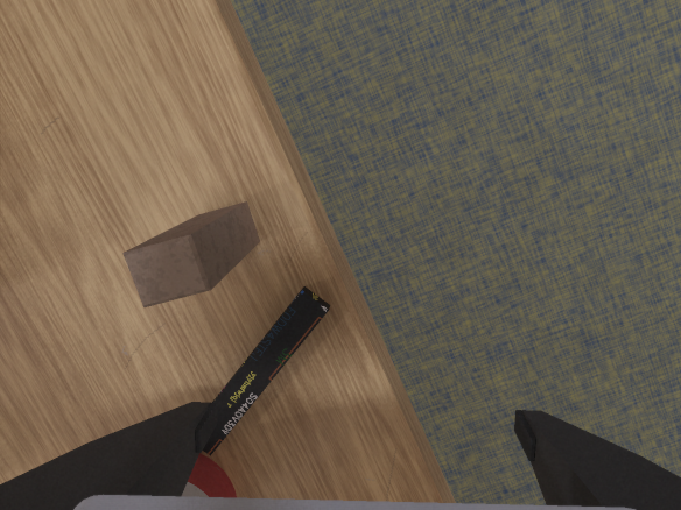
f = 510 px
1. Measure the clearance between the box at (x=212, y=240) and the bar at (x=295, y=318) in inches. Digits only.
0.8
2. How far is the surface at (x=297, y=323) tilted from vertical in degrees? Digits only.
90
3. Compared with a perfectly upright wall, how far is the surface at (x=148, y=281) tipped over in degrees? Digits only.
90
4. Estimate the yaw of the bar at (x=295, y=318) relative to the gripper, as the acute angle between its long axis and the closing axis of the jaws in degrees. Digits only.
53
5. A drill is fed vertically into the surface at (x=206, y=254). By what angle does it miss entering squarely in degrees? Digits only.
90
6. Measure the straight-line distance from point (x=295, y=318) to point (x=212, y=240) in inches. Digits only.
2.1
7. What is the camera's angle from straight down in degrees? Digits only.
15
